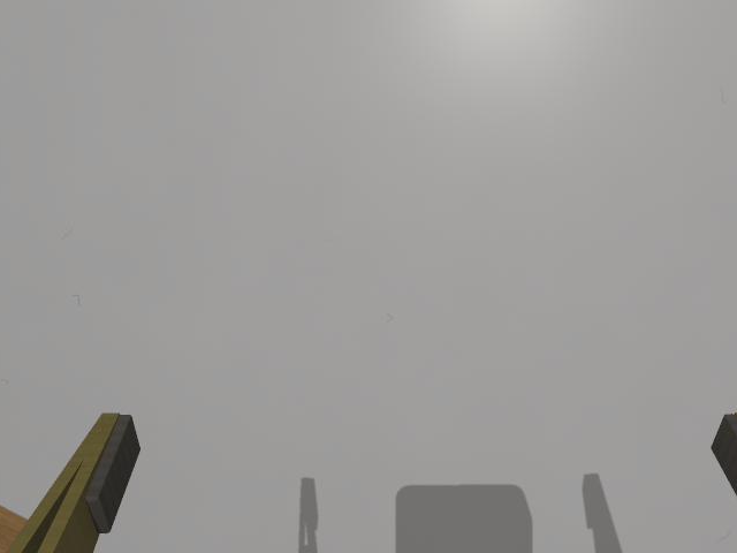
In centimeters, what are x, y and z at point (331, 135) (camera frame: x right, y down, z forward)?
(-1.4, -5.3, 25.4)

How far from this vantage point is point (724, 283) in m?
0.234

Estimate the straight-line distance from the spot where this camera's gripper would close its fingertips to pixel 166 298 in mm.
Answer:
184

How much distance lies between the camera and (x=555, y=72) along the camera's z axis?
23.8 centimetres

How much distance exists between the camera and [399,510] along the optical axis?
26.1 centimetres

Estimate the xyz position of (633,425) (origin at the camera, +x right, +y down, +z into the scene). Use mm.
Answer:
(97, 54, 244)

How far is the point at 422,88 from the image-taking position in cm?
24.7

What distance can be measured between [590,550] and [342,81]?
19.8cm

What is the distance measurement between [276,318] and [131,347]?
62 millimetres

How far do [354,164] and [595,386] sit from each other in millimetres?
121

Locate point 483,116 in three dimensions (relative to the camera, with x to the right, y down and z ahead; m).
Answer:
(0.042, -0.058, 0.244)

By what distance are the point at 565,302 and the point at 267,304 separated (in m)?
0.113

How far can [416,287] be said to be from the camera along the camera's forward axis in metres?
0.253

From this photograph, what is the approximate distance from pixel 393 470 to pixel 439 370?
4.3 cm

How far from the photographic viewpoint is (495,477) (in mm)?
254

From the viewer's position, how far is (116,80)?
26.6 cm

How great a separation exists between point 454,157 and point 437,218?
2.3 cm

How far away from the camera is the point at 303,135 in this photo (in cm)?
25.5

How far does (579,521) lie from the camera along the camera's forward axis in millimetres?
250
